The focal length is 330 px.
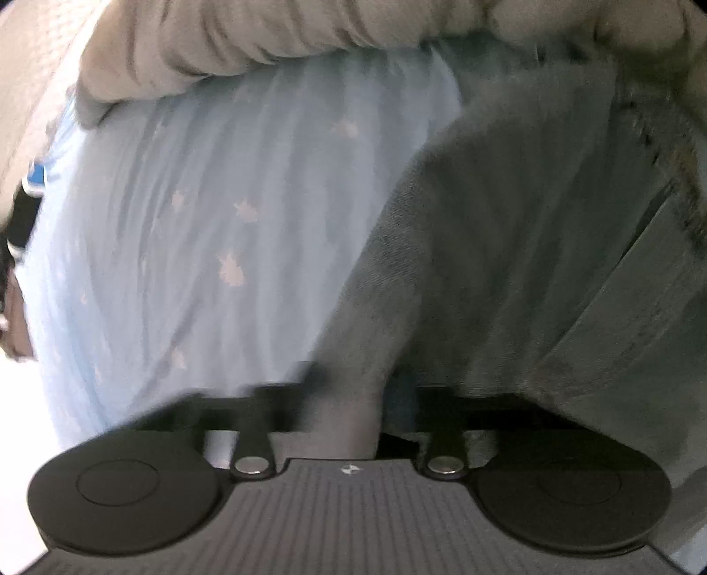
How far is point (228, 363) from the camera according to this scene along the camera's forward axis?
0.710 ft

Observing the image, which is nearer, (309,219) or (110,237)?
(309,219)

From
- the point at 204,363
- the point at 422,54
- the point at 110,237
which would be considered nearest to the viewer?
the point at 422,54

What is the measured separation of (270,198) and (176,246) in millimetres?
103

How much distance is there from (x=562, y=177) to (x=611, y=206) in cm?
3.4

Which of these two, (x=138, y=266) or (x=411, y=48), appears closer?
(x=411, y=48)

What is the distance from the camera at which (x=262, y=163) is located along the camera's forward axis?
218 mm

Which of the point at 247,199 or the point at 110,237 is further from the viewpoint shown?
the point at 110,237

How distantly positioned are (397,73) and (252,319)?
193 millimetres

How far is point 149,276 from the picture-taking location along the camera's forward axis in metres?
0.26

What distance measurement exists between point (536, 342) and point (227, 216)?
21.9cm

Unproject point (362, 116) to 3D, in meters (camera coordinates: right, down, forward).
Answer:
(0.004, -0.119, 0.191)

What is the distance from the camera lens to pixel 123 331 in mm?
276

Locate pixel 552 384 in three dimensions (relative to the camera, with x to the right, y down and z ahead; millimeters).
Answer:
(99, 43, 142)

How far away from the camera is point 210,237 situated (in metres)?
0.23

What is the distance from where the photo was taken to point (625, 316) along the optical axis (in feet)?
0.42

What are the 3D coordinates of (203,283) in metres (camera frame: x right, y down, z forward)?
(-0.116, -0.012, 0.231)

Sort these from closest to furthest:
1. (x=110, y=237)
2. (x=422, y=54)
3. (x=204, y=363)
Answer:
(x=422, y=54) → (x=204, y=363) → (x=110, y=237)

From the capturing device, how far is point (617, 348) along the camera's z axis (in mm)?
128

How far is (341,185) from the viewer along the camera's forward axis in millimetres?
193

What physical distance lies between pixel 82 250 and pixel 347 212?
1.360 ft

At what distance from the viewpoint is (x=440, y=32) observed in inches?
6.32

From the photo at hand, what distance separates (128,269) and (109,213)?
0.11 meters
